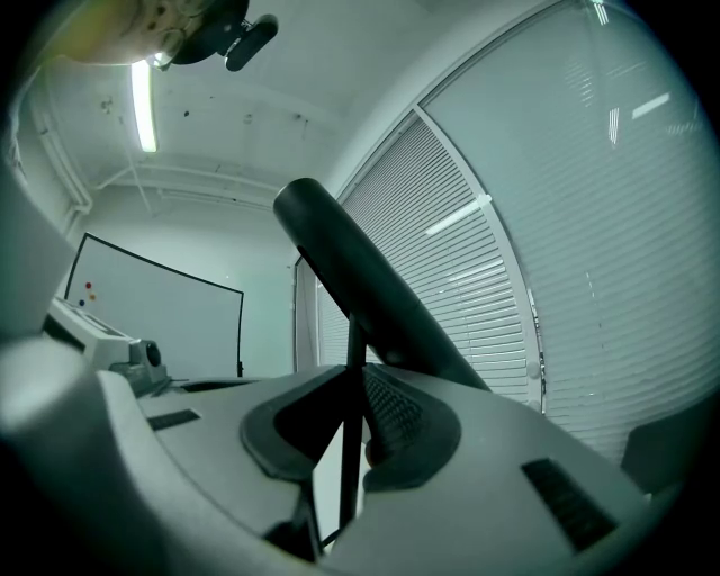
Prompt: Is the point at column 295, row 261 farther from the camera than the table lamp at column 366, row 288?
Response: Yes

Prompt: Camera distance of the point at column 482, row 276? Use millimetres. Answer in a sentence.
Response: In this image, the depth of the point at column 482, row 276 is roughly 411 mm.

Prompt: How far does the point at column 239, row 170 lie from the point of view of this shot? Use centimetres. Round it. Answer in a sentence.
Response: Relative to the camera, the point at column 239, row 170 sits at a depth of 178 cm.

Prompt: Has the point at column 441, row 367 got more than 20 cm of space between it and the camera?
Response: No

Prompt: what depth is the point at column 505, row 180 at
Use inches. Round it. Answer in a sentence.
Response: The camera sees the point at column 505, row 180 at a depth of 14 in.

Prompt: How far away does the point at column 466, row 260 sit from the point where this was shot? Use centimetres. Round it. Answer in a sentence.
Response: From the viewpoint of this photo, the point at column 466, row 260 is 45 cm away.

